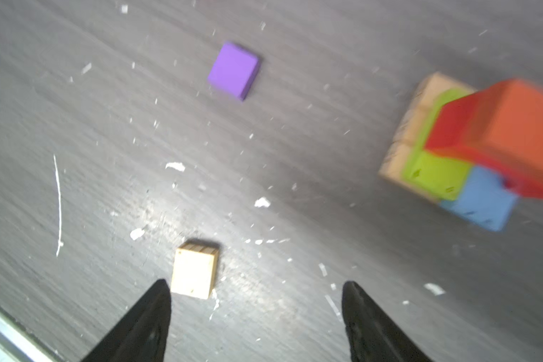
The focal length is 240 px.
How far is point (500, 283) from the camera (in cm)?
16.4
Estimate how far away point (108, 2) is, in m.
0.21
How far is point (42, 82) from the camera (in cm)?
21.1
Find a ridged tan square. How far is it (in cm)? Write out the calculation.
Location: (196, 270)
Edge pixels: (173, 266), (215, 274)
Size in the image = √((215 - 173)² + (274 - 266)²) = 43 px
Physical size ≈ 3.2 cm
Distance from the camera = focal length × physical size / size in the image = 240 × 3.2 / 43 = 17.9 cm
